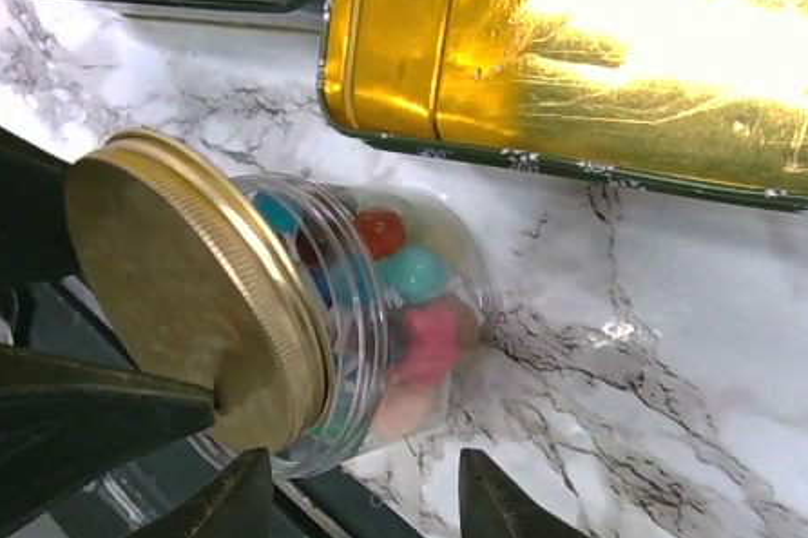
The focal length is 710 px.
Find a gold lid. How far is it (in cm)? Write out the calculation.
Location: (200, 292)
Endpoints: (103, 148), (298, 434)
Apparent size = √((298 - 103)² + (434 - 148)²) = 346 px
Actual size ≈ 7.7 cm
Distance from the camera = focal length · actual size / apparent size = 710 · 7.7 / 346 = 15.8 cm
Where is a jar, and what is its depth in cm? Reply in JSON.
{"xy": [328, 307], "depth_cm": 15.9}
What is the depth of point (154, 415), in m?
0.166
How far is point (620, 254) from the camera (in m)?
0.186
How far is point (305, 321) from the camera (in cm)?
15.2
